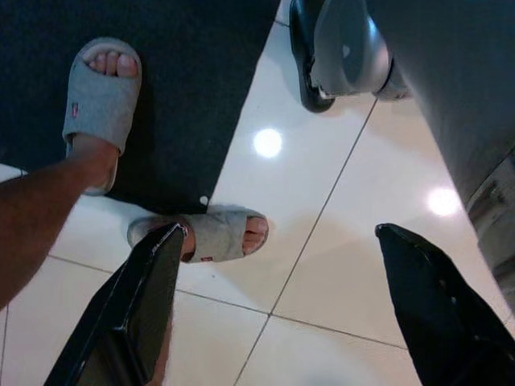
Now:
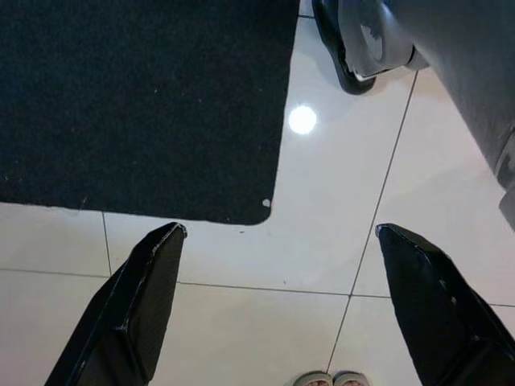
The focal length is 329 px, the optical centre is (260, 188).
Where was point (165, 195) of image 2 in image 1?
hidden
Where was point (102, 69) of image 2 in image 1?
[57, 15]
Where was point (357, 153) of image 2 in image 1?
[304, 171]
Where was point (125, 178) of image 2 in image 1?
[56, 138]
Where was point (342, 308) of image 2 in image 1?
[259, 326]
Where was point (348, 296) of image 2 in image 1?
[267, 314]
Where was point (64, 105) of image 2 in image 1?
[2, 41]
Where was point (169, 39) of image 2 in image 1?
[138, 5]
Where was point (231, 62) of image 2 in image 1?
[198, 46]
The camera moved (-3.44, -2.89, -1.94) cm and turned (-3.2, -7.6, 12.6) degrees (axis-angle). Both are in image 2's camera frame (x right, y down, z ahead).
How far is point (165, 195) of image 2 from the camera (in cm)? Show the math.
Match in image 1: hidden, so can't triangulate
Estimated depth ≈ 66.5 cm
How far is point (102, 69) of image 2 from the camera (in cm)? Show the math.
Match in image 1: (57, 15)
Lens distortion: small
Without the rotation = (57, 15) rotated by (3.2, 7.6, -12.6) degrees = (76, 47)
Disparity in x = 76 - 102 = -26 px
Pixels from centre = 76 - 260 = -184 px
Depth = (focal length * move right - pixels from centre * move ahead) / disparity = (329 * (-3.44) - (-184) * (-1.94)) / (-26) = (-1131.76 - 356.96) / (-26) = -1488.72 / (-26) = 57.3 cm
